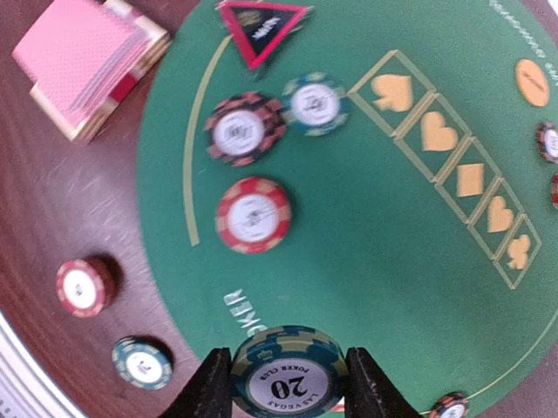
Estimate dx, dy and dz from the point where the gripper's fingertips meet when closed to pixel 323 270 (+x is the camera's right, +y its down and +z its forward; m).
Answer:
(0.024, -0.013, 0.096)

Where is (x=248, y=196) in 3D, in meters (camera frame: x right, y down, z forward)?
(-0.019, -0.006, 0.166)

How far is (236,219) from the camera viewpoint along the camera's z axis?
16.6 centimetres

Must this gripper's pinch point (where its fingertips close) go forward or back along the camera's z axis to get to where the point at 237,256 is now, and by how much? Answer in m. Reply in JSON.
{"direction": "forward", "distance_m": 0.091}

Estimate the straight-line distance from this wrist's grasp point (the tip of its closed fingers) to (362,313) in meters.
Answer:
0.12

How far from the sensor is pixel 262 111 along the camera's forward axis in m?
0.17

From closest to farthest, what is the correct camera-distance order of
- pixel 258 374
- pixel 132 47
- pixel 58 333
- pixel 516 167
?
pixel 258 374 < pixel 132 47 < pixel 58 333 < pixel 516 167

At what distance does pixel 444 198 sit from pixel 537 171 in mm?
124

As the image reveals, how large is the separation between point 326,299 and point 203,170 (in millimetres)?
116

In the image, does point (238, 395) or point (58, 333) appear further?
point (58, 333)

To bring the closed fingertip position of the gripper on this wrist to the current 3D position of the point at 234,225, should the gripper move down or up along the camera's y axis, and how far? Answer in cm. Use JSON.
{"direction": "up", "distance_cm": 4.4}

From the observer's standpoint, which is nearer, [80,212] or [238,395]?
[238,395]

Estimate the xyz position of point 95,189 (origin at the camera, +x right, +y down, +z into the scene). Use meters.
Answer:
(-0.130, -0.012, 0.176)

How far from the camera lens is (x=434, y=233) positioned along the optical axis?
19.5cm

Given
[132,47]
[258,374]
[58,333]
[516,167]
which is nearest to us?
[258,374]

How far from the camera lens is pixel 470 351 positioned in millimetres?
203

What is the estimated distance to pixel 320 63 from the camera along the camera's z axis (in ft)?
0.60

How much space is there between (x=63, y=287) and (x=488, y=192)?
0.32m

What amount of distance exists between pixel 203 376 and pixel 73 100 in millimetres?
165

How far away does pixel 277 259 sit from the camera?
0.19m

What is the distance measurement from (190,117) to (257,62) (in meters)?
0.06

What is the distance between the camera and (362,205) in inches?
7.47

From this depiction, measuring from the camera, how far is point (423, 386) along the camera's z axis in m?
0.20

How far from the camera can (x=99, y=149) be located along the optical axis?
6.91 inches

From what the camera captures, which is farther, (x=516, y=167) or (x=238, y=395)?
(x=516, y=167)

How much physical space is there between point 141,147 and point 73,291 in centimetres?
10.7

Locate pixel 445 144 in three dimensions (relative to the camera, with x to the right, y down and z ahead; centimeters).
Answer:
(12.1, -4.6, 19.4)
